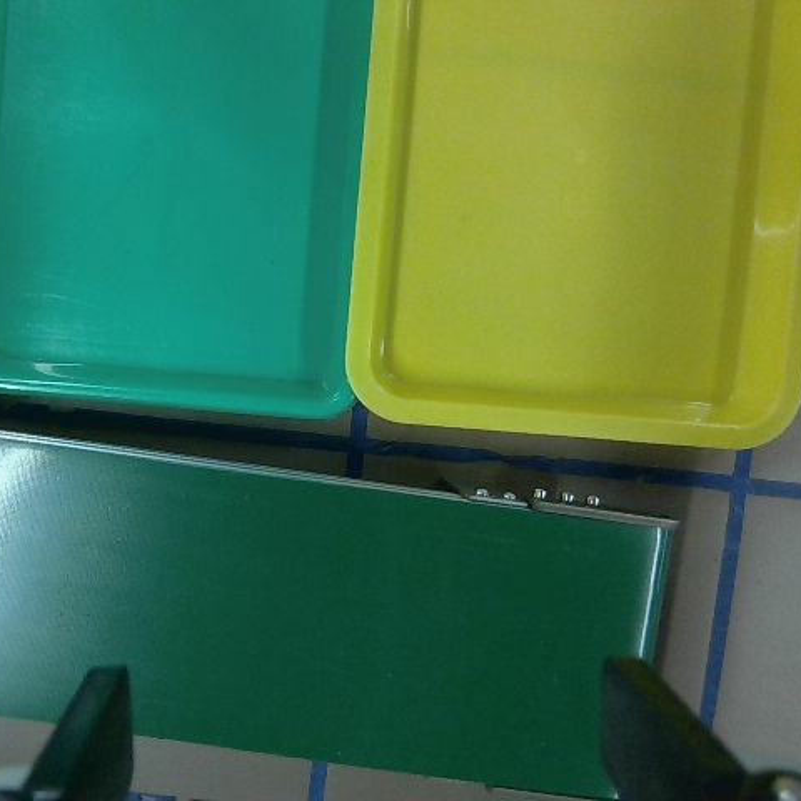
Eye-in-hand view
If the gripper moves 0.7 m in the direction it points, is it still short of the yellow tray at 594,174, or not?
no
How far should the fingers shift up or down, in the wrist frame, to be in line with the green tray at 154,159? Answer in a sentence.
It's 0.175 m up.
how much sideways and how much vertical for the gripper to target the yellow tray at 594,174
Answer in a sentence.
Shift it 0.163 m right and 0.166 m up.
Would you say the green tray at 154,159 is left or right of the gripper? Tell me briefly.
Should be left.
how far do the fingers have to go forward to get to the green tray at 154,159
Tell me briefly.
About 0.323 m.
